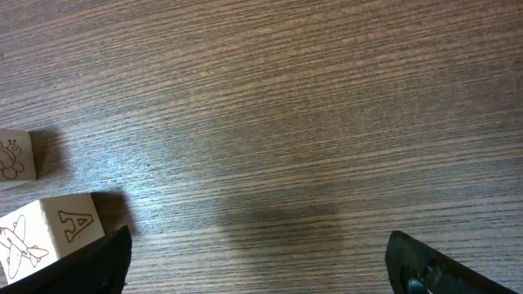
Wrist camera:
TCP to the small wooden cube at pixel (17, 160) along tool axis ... 55 mm.
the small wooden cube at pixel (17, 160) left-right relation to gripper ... Left.
